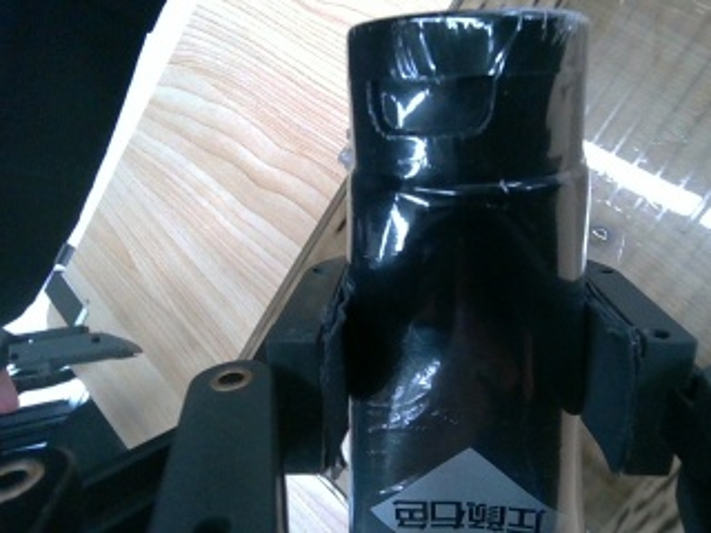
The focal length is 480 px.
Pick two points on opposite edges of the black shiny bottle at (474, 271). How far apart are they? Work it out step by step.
True size ≈ 3.9 cm
Edge pixels: (349, 269), (580, 274)
Size in the image = sqrt((580 - 349)^2 + (274 - 269)^2) = 231 px
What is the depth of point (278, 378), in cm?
7.2
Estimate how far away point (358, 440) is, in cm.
8.5
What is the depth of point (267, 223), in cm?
29.0
